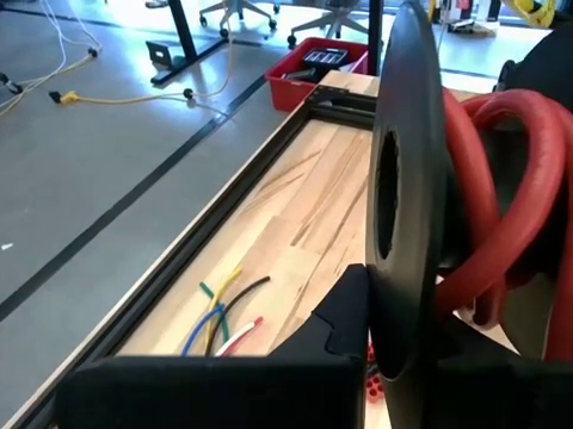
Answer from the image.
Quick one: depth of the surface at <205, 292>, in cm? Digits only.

44.1

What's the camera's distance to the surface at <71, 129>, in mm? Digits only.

2402

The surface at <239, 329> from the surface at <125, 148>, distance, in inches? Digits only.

79.6

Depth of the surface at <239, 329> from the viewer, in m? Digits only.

0.403

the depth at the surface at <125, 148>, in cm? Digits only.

219.3

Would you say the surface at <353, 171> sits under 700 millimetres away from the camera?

Yes.

